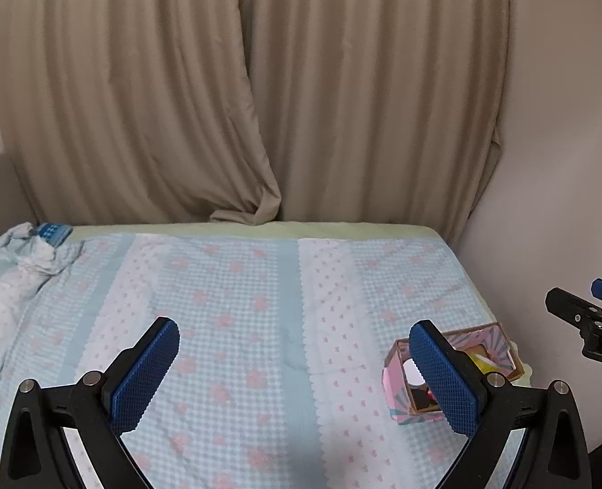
**Question:** Locate the bed with one point.
**Answer:** (251,327)

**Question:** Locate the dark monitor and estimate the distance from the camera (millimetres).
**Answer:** I can't spot any dark monitor.

